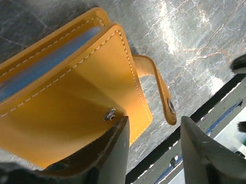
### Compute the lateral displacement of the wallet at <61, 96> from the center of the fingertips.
left 0.038 m

